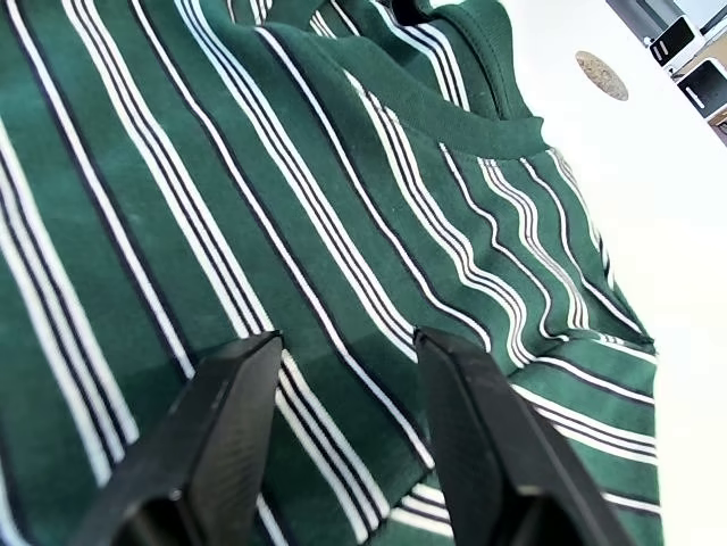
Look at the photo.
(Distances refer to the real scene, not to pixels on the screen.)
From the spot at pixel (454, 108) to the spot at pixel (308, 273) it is 0.12 m.
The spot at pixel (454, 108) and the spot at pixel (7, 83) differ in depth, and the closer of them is the spot at pixel (7, 83).
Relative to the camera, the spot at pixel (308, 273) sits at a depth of 0.12 m.
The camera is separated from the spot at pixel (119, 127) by 0.11 m.
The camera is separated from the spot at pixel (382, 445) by 0.10 m.
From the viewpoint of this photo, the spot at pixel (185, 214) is 0.11 m away.
